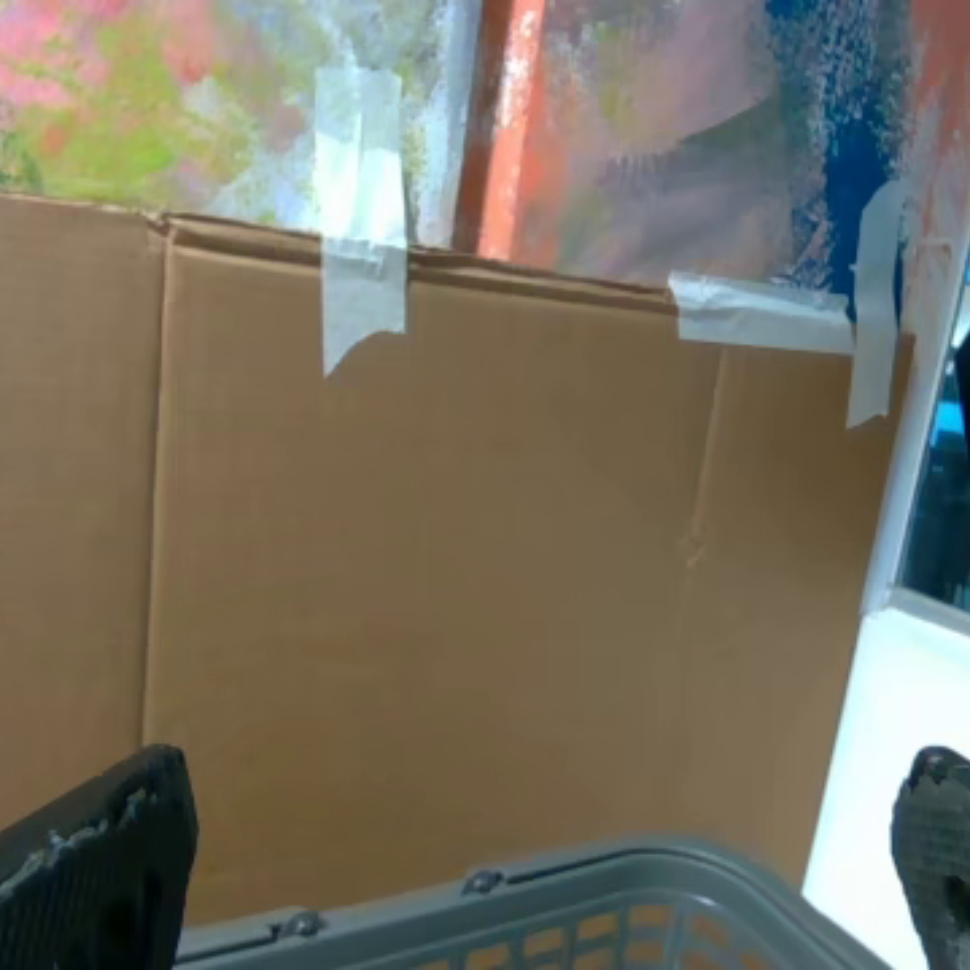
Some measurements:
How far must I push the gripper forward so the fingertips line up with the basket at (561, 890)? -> 26.3 cm
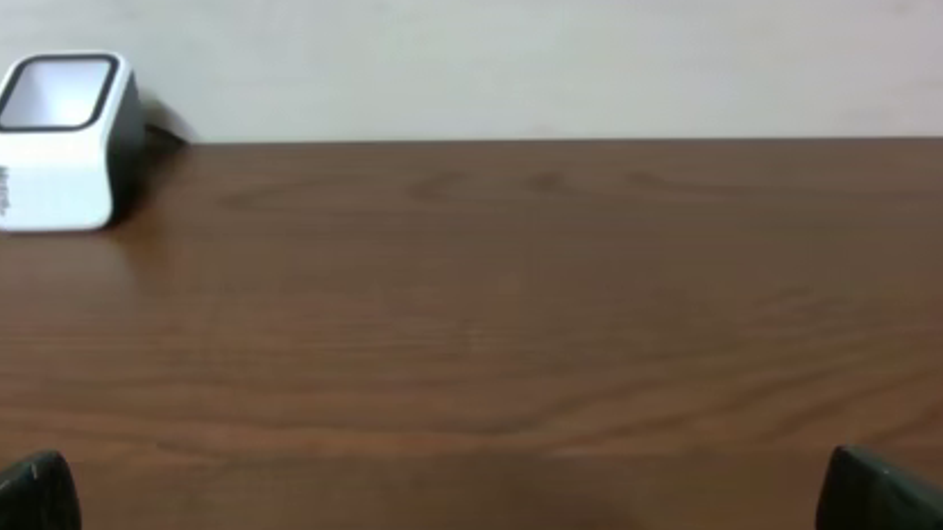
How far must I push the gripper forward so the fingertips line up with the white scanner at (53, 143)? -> 36.4 cm
